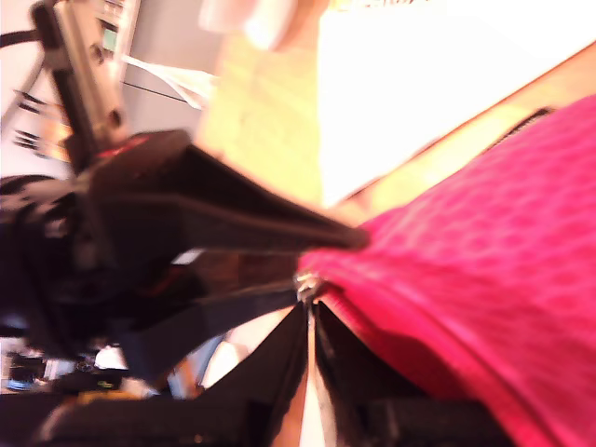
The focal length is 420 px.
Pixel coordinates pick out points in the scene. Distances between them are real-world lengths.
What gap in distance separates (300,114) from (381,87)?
128 mm

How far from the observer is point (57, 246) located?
0.14 m

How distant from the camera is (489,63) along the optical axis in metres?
0.22

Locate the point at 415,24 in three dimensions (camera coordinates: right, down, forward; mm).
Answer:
(74, -134, 283)

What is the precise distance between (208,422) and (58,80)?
0.13 metres

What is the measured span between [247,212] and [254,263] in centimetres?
1.9

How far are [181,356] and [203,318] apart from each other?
0.02m

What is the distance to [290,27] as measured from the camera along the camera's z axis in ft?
1.60

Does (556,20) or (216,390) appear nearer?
(216,390)

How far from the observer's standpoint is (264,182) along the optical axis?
47.0cm

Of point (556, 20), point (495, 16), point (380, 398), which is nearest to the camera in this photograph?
point (380, 398)

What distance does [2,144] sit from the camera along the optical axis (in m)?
1.59

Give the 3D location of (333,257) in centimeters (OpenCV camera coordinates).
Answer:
(0.9, 1.0, 12.9)

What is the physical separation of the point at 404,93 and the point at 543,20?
9.4 cm

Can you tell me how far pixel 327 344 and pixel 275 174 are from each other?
360 millimetres

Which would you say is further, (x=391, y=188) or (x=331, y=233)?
(x=391, y=188)

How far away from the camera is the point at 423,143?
10.06 inches

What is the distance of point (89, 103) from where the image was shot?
14.0 cm

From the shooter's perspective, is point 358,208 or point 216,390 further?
point 358,208

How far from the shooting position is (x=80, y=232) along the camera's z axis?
144mm

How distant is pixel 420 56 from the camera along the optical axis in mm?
273

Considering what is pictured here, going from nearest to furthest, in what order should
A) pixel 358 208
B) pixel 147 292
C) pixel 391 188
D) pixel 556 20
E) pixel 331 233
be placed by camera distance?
pixel 331 233
pixel 147 292
pixel 556 20
pixel 391 188
pixel 358 208

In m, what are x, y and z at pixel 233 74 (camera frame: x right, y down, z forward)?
(-0.113, -0.241, 0.671)
